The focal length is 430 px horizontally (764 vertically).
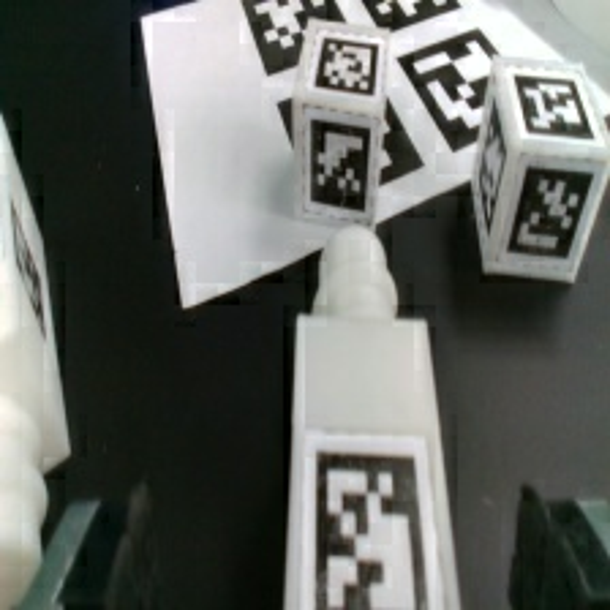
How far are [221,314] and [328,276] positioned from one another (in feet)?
0.141

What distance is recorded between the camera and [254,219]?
0.523 feet

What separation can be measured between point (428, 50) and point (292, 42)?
0.067 meters

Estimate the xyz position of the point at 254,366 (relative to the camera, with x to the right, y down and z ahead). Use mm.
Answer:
(-17, 11, 131)

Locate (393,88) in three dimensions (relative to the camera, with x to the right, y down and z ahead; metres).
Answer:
(0.038, -0.054, 0.196)

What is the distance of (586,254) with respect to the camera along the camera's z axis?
0.150 m

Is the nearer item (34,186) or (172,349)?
(172,349)

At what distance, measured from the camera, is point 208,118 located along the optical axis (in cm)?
18.7

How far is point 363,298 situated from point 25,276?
9.4cm

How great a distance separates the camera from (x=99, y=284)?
0.146 metres

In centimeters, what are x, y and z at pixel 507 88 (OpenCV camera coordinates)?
(6.4, -3.9, 14.0)

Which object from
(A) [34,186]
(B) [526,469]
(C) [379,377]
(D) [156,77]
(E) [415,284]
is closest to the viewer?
(C) [379,377]

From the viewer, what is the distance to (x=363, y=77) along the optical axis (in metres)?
0.143

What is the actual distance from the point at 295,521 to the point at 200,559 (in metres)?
0.039

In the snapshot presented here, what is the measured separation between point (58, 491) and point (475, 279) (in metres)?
0.131

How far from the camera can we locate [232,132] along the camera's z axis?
0.183 meters

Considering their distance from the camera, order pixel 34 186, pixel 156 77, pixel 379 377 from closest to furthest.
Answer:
pixel 379 377 → pixel 34 186 → pixel 156 77

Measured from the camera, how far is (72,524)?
0.071m

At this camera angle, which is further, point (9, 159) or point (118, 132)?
point (118, 132)

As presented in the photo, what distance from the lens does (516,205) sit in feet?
0.445

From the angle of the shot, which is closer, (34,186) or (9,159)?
(9,159)

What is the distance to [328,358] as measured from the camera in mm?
94

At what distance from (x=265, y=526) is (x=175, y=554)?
0.022 metres
